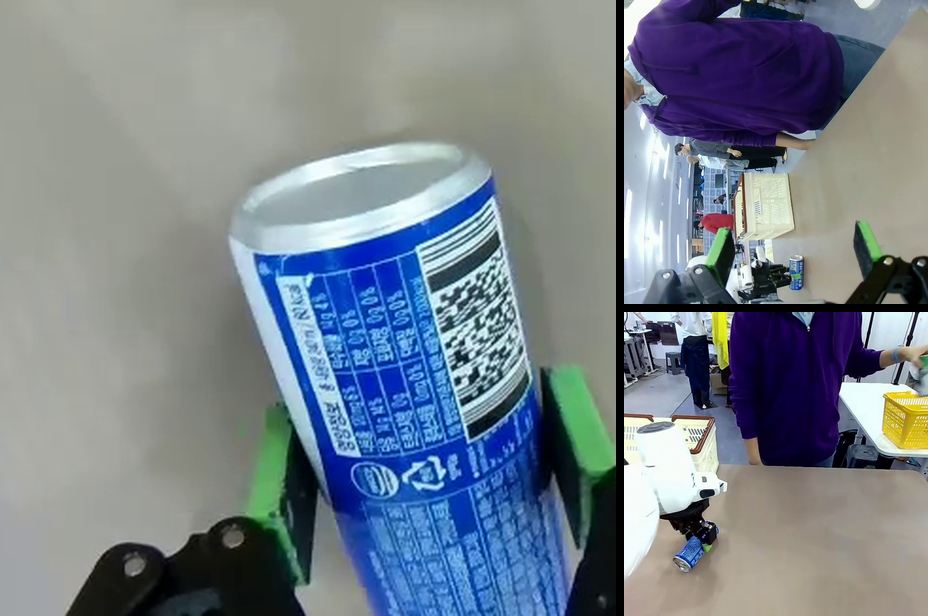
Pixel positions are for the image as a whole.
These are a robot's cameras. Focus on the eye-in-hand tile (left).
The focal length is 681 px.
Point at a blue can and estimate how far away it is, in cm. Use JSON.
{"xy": [397, 386], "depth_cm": 11.0}
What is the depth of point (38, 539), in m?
0.185
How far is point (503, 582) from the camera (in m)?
0.121
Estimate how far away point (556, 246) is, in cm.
16.8
